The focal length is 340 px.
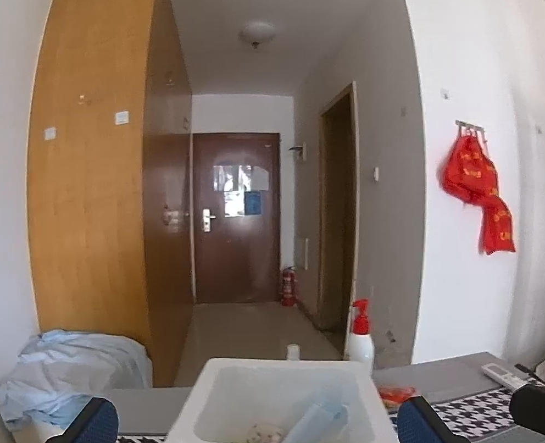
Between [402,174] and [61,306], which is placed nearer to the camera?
[61,306]

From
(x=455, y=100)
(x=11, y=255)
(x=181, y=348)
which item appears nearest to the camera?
(x=11, y=255)

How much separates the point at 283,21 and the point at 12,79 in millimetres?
1909

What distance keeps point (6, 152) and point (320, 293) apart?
2660 mm

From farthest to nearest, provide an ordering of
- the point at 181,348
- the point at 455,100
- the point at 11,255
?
the point at 181,348, the point at 455,100, the point at 11,255

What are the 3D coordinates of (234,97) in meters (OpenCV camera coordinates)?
(-0.435, -1.550, 3.960)

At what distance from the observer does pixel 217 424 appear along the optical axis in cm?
28.8

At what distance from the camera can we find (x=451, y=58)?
150.2cm

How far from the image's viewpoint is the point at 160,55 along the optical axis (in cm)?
165.7

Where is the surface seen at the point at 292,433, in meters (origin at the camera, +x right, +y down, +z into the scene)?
(0.023, 0.216, 0.299)

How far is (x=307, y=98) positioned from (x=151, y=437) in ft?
11.439

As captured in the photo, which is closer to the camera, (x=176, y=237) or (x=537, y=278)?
(x=537, y=278)

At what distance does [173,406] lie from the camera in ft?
1.665

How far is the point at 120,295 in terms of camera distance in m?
1.372

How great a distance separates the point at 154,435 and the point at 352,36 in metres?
2.617

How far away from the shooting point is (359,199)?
224.0 centimetres

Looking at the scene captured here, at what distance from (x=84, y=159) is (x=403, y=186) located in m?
1.543

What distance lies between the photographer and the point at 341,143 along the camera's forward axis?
9.496 ft

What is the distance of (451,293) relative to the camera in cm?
151.7

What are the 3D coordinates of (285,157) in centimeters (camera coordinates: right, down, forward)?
(15.7, -77.9, 405.4)

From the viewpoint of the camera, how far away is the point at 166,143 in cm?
205.5

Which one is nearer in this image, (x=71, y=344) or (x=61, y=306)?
(x=71, y=344)

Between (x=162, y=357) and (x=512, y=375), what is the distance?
1.623 metres
